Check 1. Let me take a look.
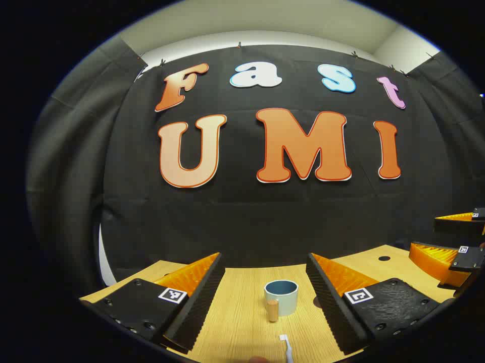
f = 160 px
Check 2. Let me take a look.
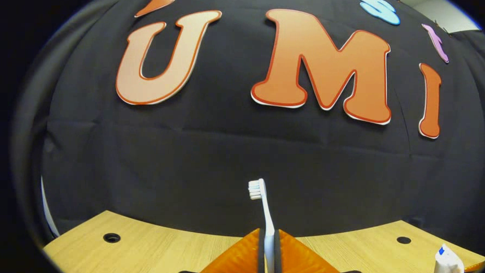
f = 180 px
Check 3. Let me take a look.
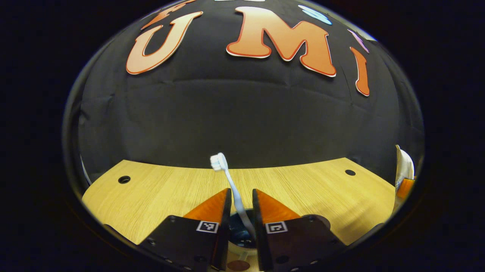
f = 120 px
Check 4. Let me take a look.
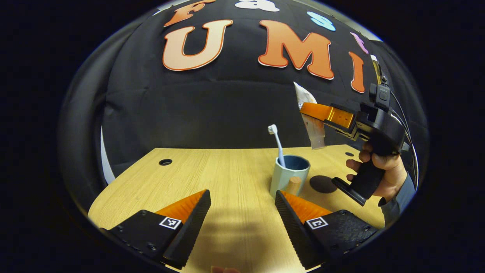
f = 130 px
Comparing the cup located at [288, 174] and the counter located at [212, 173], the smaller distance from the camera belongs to the cup.
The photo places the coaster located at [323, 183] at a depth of 11.9 inches.
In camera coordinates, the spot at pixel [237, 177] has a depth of 14.2 inches.
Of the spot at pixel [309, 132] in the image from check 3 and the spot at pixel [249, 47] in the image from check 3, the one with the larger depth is the spot at pixel [309, 132] in the image from check 3.
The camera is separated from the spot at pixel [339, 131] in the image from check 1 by 21.5 inches.
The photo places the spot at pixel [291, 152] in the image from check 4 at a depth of 21.4 inches.
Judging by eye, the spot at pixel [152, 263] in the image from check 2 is 10.3 inches from the camera.
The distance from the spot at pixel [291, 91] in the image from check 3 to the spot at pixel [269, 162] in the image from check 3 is 11.4 inches.
